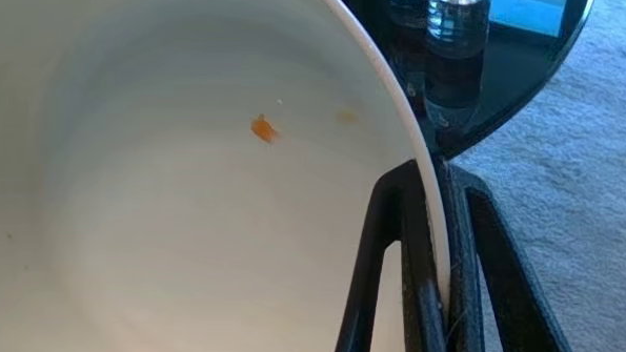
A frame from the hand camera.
[request] What's the z-distance of the dish at pixel x=102, y=227 from the camera? Answer in centimetres. Round it.
[reply] 17 centimetres
